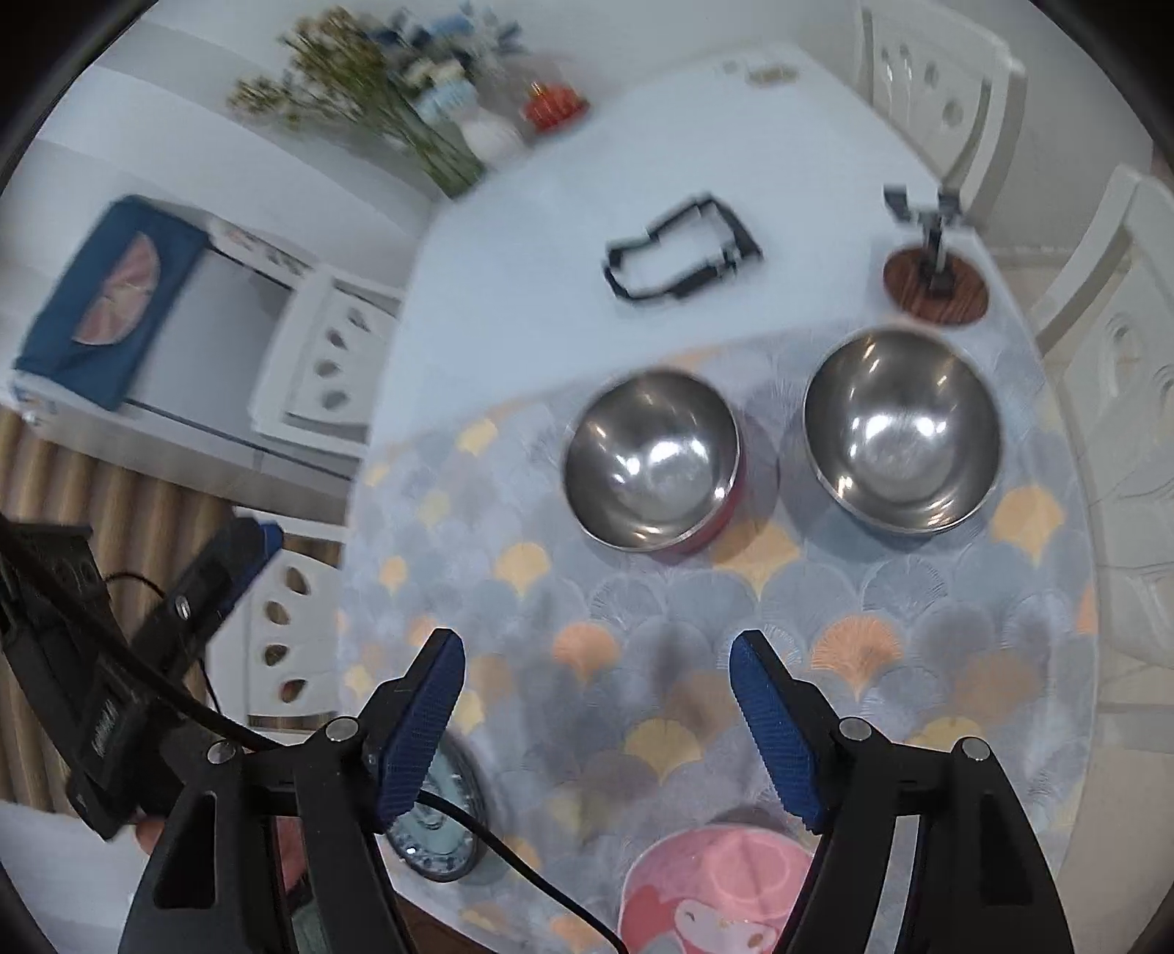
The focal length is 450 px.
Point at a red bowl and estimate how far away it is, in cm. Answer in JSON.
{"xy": [654, 470], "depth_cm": 32.2}
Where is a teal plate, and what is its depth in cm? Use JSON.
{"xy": [441, 830], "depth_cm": 34.4}
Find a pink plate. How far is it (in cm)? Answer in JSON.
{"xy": [716, 892], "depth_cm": 22.5}
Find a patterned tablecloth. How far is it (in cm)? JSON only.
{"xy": [918, 631], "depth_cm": 21.0}
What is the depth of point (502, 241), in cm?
55.1
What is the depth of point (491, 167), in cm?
65.8
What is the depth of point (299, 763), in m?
0.06
